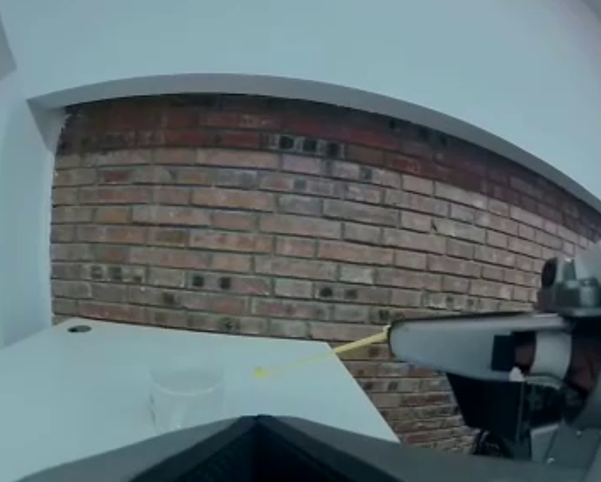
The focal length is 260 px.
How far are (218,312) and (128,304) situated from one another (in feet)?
0.88

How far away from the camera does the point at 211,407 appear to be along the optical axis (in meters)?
0.25

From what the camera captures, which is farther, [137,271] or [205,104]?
[205,104]

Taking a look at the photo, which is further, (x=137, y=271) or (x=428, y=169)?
(x=428, y=169)

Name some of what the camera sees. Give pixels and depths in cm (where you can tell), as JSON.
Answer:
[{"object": "cup", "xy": [183, 394], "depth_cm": 22.2}, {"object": "thin yellow spoon", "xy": [303, 360]}]

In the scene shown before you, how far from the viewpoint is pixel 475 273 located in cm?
83.0

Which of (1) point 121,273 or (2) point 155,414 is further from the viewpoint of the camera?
(1) point 121,273

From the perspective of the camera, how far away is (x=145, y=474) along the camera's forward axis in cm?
3.8

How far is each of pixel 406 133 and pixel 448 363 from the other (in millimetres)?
805

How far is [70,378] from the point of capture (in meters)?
0.29

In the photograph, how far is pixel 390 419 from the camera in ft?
2.48

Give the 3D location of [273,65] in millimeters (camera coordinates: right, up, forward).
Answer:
(-48, 418, 576)

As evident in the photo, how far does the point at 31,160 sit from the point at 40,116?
141mm

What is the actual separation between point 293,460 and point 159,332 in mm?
660

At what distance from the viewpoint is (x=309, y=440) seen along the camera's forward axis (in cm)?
7.4

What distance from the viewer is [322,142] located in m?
0.74

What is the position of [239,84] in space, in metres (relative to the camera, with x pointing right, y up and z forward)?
(-0.136, 0.397, 0.607)

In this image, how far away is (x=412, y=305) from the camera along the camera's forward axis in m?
0.78
